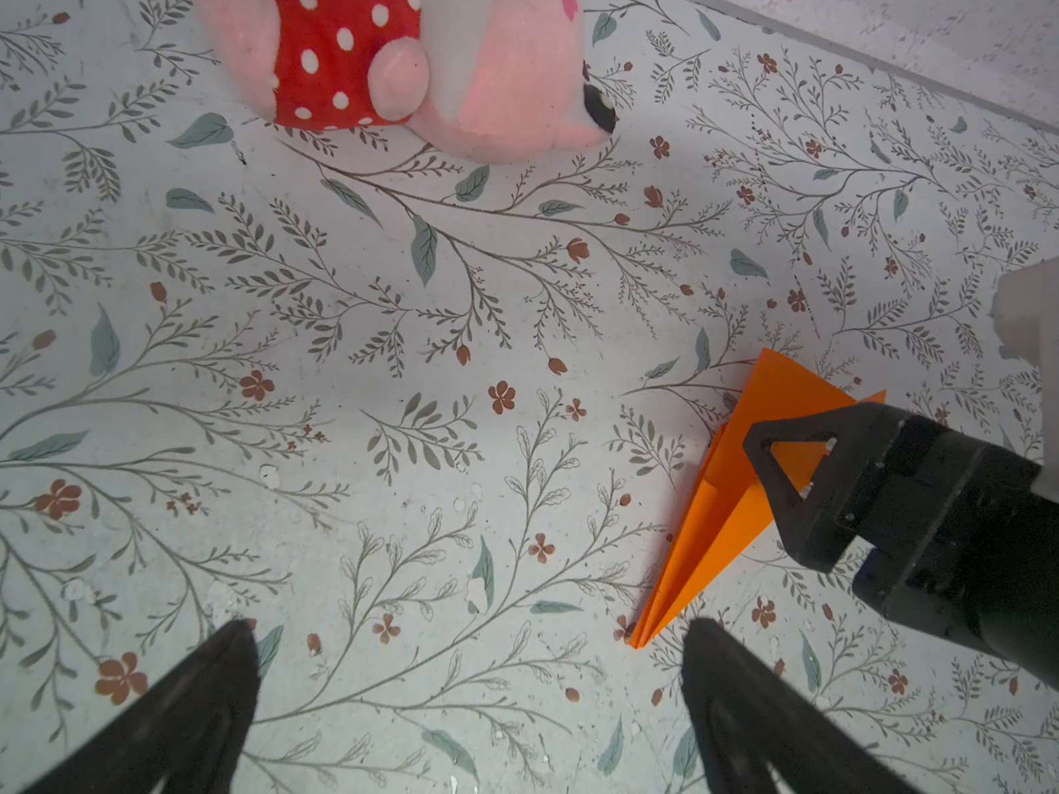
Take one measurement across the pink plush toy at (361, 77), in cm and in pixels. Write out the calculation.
Real size: about 16.2 cm
Edges: (232, 77), (580, 77)
Apparent size = 580 - 232 = 348 px
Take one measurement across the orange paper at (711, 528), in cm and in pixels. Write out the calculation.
Real size: about 18.7 cm
Edges: (635, 647), (811, 372)
Apparent size = sqrt((811 - 635)^2 + (647 - 372)^2) = 326 px
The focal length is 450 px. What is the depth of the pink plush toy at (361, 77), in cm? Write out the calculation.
Distance from the camera = focal length * real size / apparent size = 450 * 16.2 / 348 = 20.9 cm
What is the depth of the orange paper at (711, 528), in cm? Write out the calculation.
Distance from the camera = focal length * real size / apparent size = 450 * 18.7 / 326 = 25.8 cm
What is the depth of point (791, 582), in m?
0.276
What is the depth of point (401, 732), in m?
0.209
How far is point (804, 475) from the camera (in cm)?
24.1
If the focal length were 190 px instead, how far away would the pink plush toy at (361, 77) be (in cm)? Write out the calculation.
Distance from the camera = focal length * real size / apparent size = 190 * 16.2 / 348 = 8.8 cm
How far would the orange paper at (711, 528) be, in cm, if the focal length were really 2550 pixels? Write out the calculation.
Distance from the camera = focal length * real size / apparent size = 2550 * 18.7 / 326 = 146.3 cm
